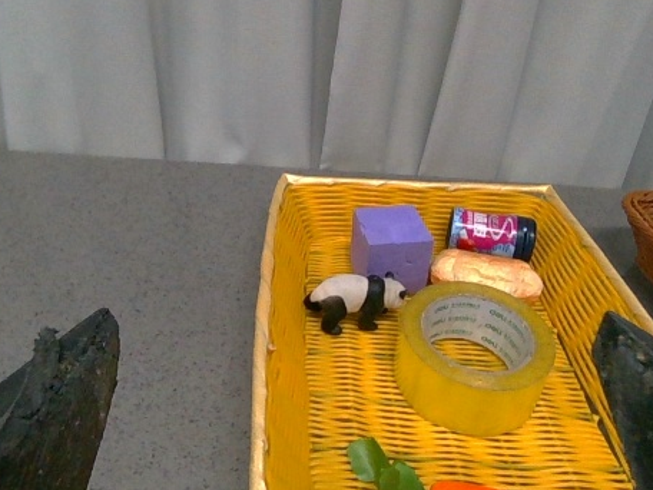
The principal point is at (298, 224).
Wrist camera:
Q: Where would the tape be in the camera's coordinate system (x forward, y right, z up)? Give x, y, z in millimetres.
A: [383, 118, -119]
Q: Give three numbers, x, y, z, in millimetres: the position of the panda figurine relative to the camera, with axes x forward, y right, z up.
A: [464, 39, -56]
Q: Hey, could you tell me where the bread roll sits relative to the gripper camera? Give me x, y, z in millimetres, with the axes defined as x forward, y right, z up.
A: [480, 179, -44]
